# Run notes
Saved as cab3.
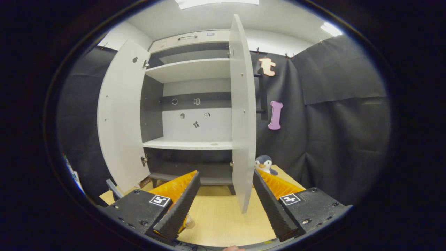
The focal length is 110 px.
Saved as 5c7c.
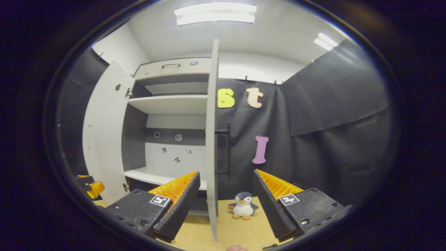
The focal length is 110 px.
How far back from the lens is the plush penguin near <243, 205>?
~516 millimetres

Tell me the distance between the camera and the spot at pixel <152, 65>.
~473 millimetres

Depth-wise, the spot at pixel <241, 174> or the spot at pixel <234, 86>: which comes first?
The spot at pixel <241, 174>

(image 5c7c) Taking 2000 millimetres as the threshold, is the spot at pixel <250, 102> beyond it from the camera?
No

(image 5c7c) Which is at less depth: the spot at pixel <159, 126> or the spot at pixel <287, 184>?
The spot at pixel <287, 184>

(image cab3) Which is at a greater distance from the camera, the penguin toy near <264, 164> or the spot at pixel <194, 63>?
The penguin toy near <264, 164>

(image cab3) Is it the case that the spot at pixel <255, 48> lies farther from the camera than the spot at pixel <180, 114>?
Yes

